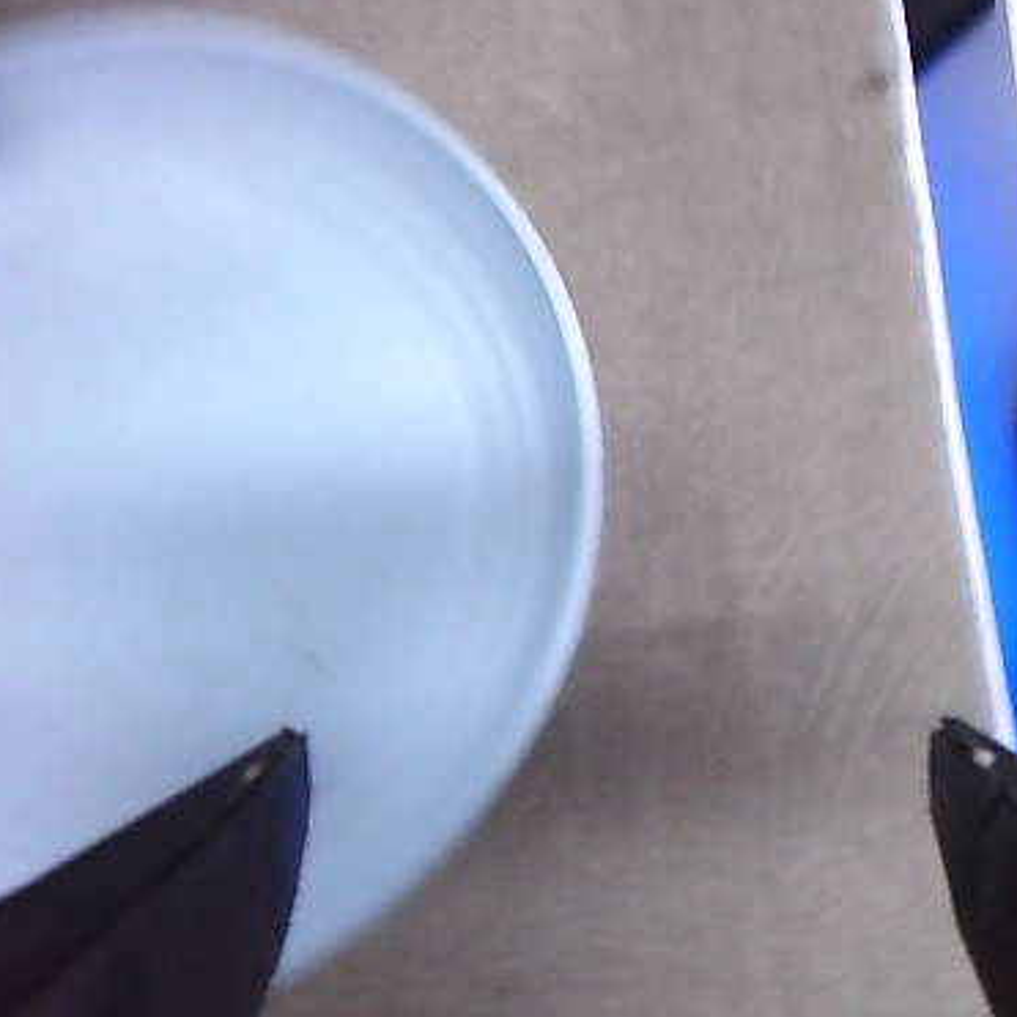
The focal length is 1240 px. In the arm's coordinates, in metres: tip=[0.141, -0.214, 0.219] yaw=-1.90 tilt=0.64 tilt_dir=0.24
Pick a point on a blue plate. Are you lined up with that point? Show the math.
Blue plate: pixel (138, 486)
Spot straight below the gripper: (917, 740)
Error right in the picture ≈ -0.152 m
Error up in the picture ≈ 0.057 m
Picture right, in the arm's axes = (cos(yaw), sin(yaw)) = (cos(-1.90), sin(-1.90)) = (-0.323, -0.946)
Picture up, in the arm's axes = (-sin(yaw), cos(yaw)) = (0.946, -0.323)
Move = error right × picture right + error up × picture up = -0.152 × (-0.323, -0.946) + 0.057 × (0.946, -0.323) = (0.103, 0.125) m
Target = tip + move = (0.141, -0.214) + (0.103, 0.125) = (0.244, -0.089) m
Distance to move = √(0.103² + 0.125²) = 0.162 m
Lined up (within 0.02 m)? 0.162 ≥ 0.02, so no
